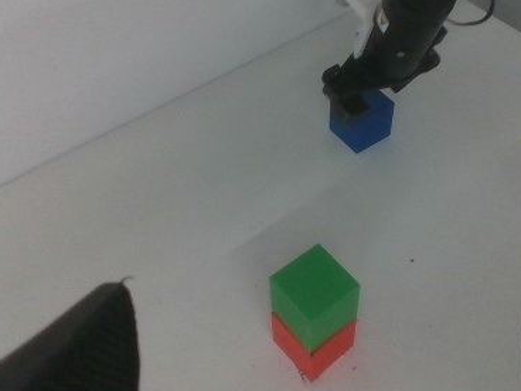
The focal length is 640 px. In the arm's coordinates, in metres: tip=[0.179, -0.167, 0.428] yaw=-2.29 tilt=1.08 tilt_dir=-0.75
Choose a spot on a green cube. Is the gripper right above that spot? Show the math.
Green cube: at (313, 285)
Where the gripper would land: below the picture
Error right in the picture ≈ 0.010 m
Error up in the picture ≈ 0.189 m
Picture right, in the arm's axes = (cos(yaw), sin(yaw)) = (cos(-2.29), sin(-2.29)) = (-0.659, -0.752)
Picture up, in the arm's axes = (-sin(yaw), cos(yaw)) = (0.752, -0.659)
Move = error right × picture right + error up × picture up = 0.010 × (-0.659, -0.752) + 0.189 × (0.752, -0.659) = (0.136, -0.132) m
New position = tip + move = (0.179, -0.167) + (0.136, -0.132) = (0.315, -0.299) m
Distance to move = √(0.136² + (-0.132)²) = 0.190 m
Lined up (within 0.02 m)? 0.190 ≥ 0.02, so no
